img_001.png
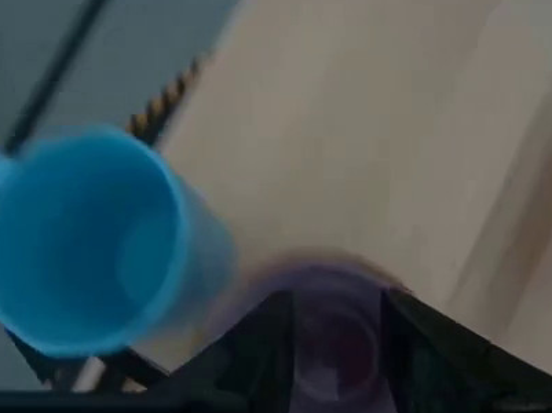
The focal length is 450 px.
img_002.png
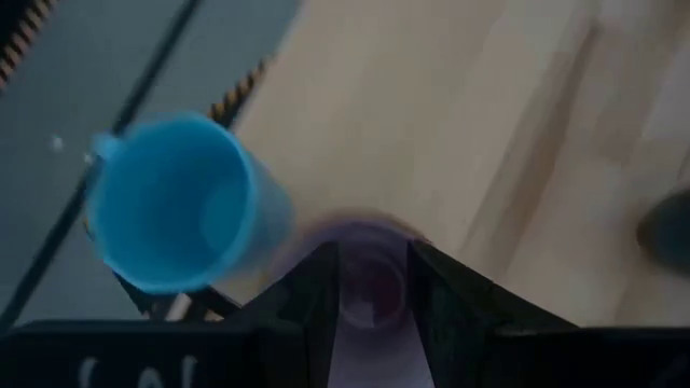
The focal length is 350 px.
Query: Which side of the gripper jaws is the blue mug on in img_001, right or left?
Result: Left
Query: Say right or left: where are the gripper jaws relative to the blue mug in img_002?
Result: Right
